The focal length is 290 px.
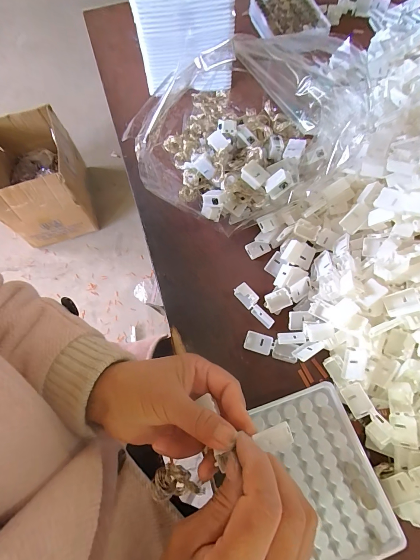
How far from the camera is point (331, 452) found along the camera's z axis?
257mm

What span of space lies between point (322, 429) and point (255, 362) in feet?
0.275

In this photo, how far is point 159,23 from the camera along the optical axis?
0.389 m

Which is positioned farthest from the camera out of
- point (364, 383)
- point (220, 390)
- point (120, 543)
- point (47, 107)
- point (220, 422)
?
point (47, 107)

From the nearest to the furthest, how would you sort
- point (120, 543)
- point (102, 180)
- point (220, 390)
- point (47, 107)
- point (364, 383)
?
1. point (220, 390)
2. point (364, 383)
3. point (120, 543)
4. point (47, 107)
5. point (102, 180)

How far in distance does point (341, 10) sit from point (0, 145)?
1243mm

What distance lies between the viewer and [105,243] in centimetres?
120.4

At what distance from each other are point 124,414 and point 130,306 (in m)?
0.897

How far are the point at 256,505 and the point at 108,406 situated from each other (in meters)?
0.133

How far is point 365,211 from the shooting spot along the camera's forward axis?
0.298m

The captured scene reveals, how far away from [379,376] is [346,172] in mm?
212

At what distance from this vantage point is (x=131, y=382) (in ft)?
0.749

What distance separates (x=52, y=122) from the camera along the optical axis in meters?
1.096

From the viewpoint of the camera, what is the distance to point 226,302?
1.097ft

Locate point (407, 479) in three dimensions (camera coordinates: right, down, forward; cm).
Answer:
(16.6, 16.7, 24.4)

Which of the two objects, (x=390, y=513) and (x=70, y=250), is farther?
(x=70, y=250)

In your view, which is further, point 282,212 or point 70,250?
point 70,250

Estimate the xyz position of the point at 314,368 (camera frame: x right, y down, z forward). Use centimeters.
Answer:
(10.9, 9.2, 30.3)

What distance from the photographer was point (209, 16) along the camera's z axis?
381mm

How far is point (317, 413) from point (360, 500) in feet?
0.231

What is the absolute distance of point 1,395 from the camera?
7.64 inches

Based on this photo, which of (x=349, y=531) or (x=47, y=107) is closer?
(x=349, y=531)

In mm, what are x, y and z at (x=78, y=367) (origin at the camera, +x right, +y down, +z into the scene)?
(-110, 73, 243)
